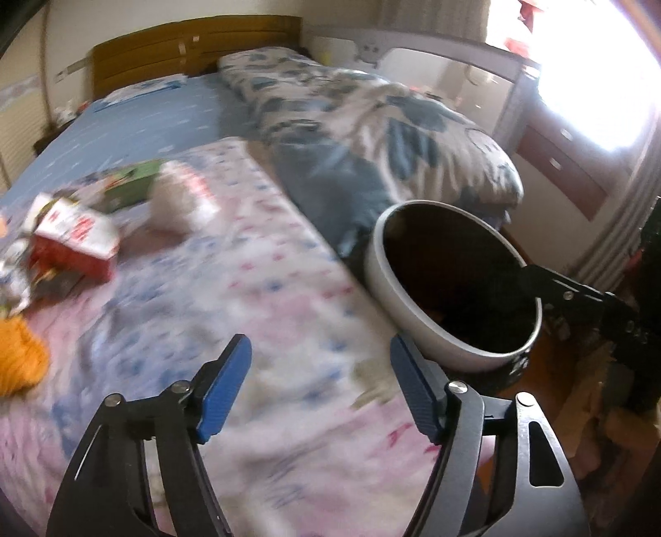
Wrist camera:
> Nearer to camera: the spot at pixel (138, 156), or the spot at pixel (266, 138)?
the spot at pixel (266, 138)
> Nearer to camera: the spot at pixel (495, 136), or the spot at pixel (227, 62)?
the spot at pixel (495, 136)
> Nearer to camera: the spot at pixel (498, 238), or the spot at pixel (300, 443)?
the spot at pixel (300, 443)
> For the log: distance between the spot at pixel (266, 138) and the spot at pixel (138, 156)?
about 40.2cm
